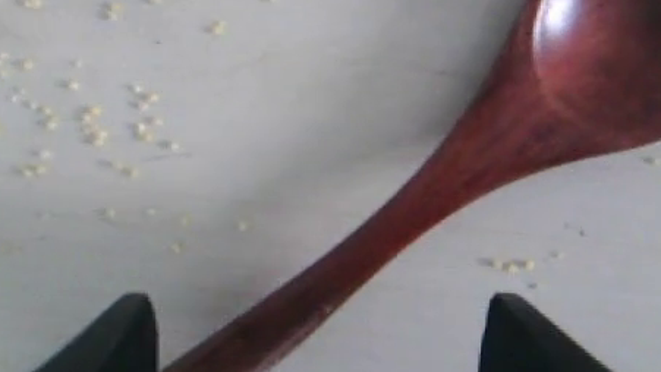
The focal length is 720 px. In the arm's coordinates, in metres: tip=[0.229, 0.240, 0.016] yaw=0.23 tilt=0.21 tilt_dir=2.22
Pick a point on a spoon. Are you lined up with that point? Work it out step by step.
Spoon: at (654, 27)
Where the gripper would land: (324, 315)
Gap right in the image ≈ 0.054 m
Gap up in the image ≈ 0.053 m
Image right, in the arm's axes = (cos(yaw), sin(yaw)) = (cos(0.23), sin(0.23)) = (0.974, 0.228)
Image up, in the arm's axes = (-sin(yaw), cos(yaw)) = (-0.228, 0.974)
Move = gap right × image right + gap up × image up = 0.054 × (0.974, 0.228) + 0.053 × (-0.228, 0.974) = (0.041, 0.064) m
Target = tip + move = (0.229, 0.240) + (0.041, 0.064) = (0.270, 0.304) m
Length of the move = √(0.041² + 0.064²) = 0.076 m
Lined up (within 0.02 m)? 0.076 ≥ 0.02, so no
